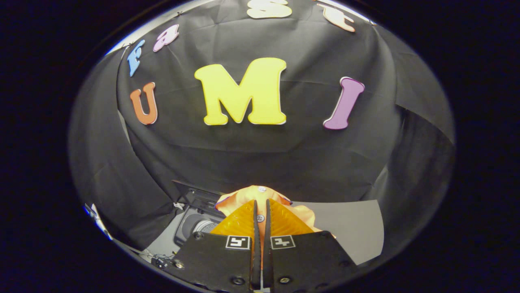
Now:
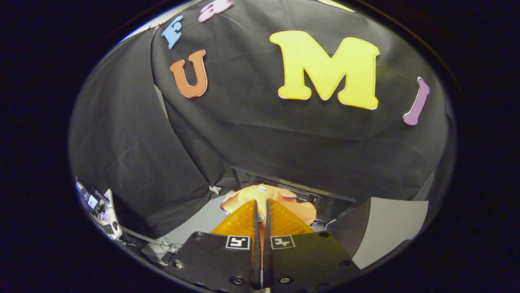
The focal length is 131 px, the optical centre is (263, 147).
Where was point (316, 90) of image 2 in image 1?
[231, 115]
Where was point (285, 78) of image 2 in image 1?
[207, 109]
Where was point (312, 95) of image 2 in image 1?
[228, 120]
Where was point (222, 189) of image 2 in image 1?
[185, 205]
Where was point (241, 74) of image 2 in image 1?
[179, 106]
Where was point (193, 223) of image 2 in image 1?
[167, 236]
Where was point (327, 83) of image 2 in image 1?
[237, 109]
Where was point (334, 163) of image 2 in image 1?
[265, 174]
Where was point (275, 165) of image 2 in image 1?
[217, 179]
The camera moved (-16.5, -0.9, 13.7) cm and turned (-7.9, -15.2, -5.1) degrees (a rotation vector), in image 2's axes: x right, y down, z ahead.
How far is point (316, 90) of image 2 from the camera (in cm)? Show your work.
Match in image 1: (231, 115)
Lens distortion: too large to triangulate
Estimated depth ≈ 38.5 cm
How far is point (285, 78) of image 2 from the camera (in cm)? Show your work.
Match in image 1: (207, 109)
Lens distortion: too large to triangulate
Estimated depth ≈ 40.0 cm
